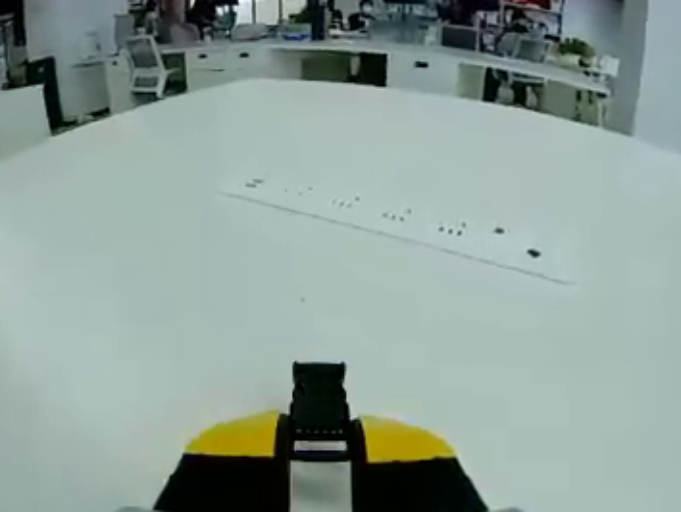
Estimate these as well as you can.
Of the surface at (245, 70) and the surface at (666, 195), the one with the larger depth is the surface at (245, 70).
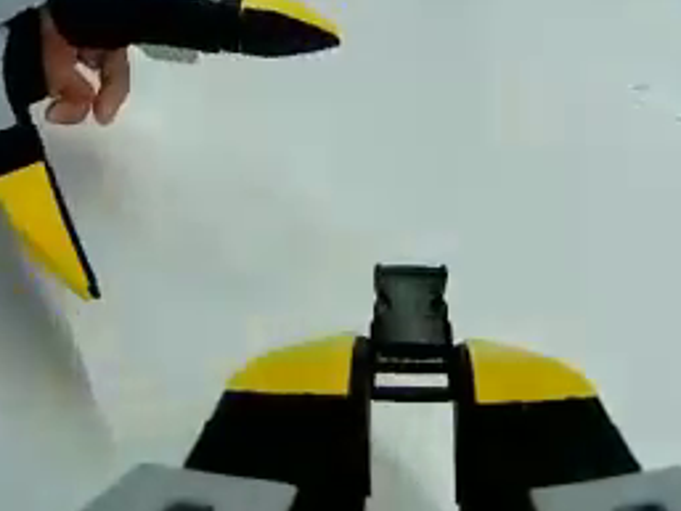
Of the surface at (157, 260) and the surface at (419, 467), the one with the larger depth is the surface at (157, 260).
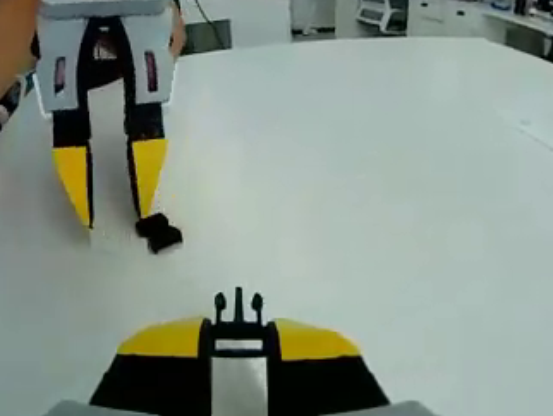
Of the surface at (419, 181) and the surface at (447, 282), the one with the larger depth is the surface at (419, 181).
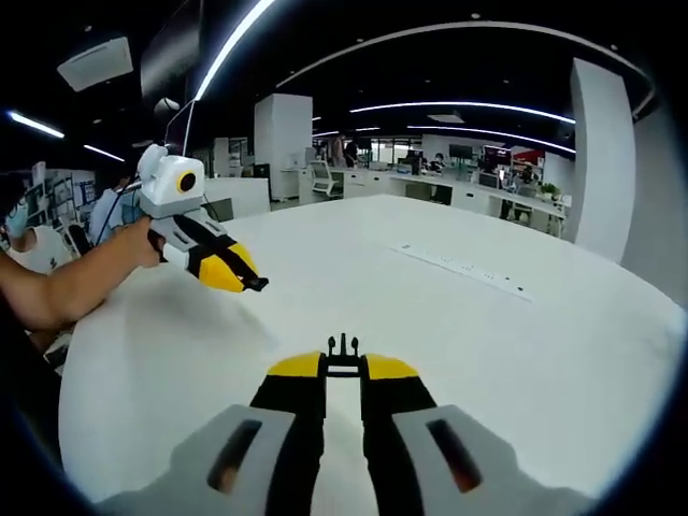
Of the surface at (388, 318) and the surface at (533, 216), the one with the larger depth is the surface at (533, 216).
